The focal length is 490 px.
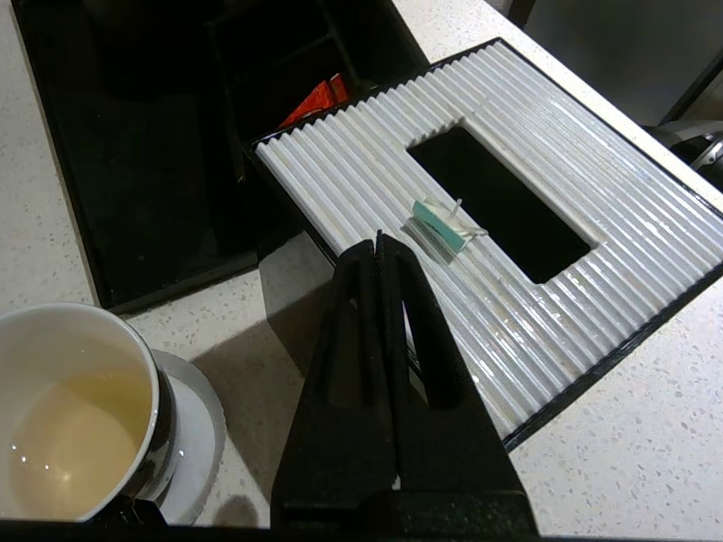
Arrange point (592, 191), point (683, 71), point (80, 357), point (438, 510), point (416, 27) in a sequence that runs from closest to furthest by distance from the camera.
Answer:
point (438, 510) < point (592, 191) < point (80, 357) < point (416, 27) < point (683, 71)

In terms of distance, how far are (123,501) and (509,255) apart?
16.1cm

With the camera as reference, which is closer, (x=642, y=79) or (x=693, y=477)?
(x=693, y=477)

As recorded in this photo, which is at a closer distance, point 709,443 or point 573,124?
point 573,124

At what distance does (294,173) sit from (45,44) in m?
0.376

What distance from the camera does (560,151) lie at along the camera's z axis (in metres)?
0.186

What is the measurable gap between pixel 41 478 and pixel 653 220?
280 mm

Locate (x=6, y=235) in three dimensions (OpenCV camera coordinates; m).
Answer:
(-0.238, -0.024, 0.310)

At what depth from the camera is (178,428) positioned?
243 mm

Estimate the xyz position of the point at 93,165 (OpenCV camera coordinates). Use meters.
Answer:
(-0.194, -0.076, 0.341)

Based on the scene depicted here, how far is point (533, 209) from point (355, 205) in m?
0.065

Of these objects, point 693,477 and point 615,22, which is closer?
point 693,477

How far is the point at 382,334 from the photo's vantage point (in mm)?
95

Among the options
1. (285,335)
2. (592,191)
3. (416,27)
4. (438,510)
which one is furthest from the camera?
(416,27)

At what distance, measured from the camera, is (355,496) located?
6.7cm

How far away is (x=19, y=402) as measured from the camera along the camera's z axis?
212 millimetres

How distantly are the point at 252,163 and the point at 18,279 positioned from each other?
0.222m

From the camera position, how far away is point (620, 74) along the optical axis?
1443 mm

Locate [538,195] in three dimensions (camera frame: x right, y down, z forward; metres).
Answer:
(0.064, -0.027, 0.177)

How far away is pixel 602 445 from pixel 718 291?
0.504 ft

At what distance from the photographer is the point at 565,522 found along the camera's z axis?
258 mm

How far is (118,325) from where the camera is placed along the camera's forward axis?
0.188 metres

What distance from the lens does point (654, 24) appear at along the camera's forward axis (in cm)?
130.8
